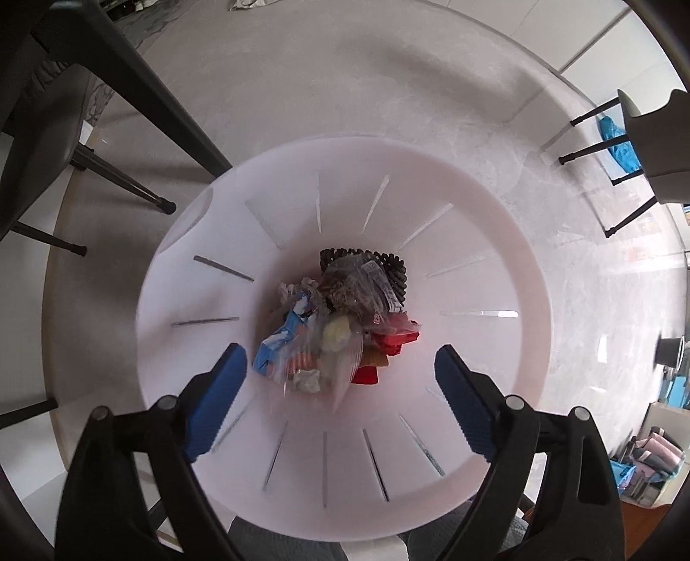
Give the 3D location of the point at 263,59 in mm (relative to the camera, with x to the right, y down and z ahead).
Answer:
(-267, -779, 659)

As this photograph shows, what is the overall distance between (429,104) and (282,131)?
488 millimetres

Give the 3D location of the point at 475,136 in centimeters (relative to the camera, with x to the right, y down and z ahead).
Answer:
(45.3, -48.4, 70.7)

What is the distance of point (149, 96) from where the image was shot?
231 millimetres

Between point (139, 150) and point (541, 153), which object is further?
point (541, 153)

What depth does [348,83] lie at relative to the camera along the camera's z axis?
678 millimetres

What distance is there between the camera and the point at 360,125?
67.5 centimetres

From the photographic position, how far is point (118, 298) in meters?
0.595

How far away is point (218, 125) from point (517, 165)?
99.0 cm

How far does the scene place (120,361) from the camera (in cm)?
58.4

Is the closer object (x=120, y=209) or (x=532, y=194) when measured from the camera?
(x=120, y=209)

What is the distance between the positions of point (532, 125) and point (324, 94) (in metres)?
0.861

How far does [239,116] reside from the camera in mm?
647

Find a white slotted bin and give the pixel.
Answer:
[474, 258]

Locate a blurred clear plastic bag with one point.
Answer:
(345, 370)

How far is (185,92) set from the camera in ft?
2.095

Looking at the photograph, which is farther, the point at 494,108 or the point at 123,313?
the point at 494,108

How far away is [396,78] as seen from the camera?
694 millimetres

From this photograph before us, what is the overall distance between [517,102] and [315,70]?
0.847m
